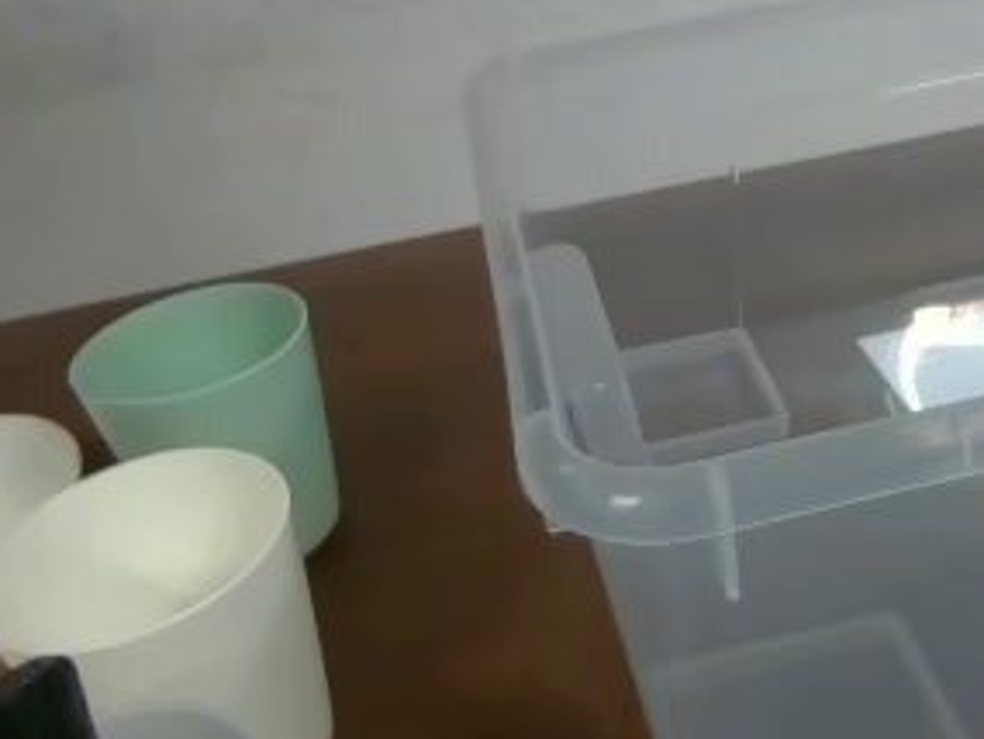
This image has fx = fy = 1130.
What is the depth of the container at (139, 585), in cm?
29.6
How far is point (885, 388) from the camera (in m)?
0.42
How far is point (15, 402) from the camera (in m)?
0.54
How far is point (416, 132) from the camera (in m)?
0.61
